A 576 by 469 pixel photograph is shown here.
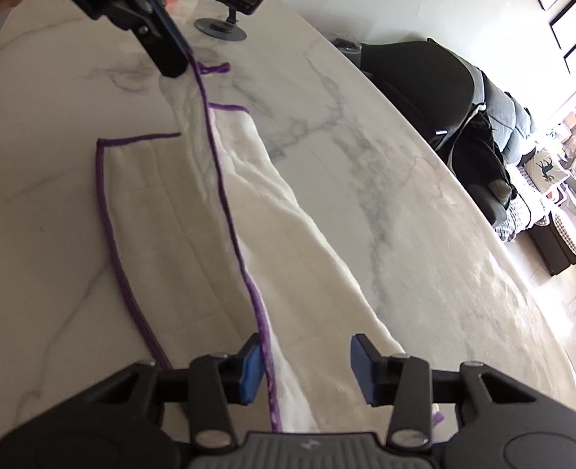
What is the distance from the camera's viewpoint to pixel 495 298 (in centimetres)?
32.7

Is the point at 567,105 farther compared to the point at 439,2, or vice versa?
the point at 567,105

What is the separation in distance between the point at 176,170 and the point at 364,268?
162 millimetres

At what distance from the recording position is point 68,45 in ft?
0.89

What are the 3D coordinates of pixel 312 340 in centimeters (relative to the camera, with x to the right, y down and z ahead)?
(1.4, 6.5, 19.7)

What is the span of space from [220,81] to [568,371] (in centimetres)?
59.2

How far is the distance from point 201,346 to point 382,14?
4.275 ft

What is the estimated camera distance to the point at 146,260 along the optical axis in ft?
0.60

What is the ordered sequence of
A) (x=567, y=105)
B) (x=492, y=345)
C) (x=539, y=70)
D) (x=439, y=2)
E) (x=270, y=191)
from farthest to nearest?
1. (x=567, y=105)
2. (x=539, y=70)
3. (x=439, y=2)
4. (x=492, y=345)
5. (x=270, y=191)

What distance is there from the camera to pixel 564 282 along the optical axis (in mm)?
2527

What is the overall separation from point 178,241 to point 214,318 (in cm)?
5.3

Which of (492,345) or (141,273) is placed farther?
(492,345)

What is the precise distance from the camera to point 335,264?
0.748ft

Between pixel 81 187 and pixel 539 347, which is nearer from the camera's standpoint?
pixel 81 187

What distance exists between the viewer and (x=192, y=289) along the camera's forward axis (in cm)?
18.5

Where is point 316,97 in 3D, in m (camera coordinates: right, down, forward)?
(0.035, -0.178, 0.407)

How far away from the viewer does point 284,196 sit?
0.793ft

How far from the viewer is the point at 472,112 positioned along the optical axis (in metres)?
1.05

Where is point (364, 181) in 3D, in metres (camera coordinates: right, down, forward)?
(0.077, -0.055, 0.334)

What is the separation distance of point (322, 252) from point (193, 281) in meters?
0.09

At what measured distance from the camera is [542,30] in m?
1.35

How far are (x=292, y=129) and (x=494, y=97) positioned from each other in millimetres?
1877

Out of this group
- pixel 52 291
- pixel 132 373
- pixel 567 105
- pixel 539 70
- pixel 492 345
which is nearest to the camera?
pixel 132 373
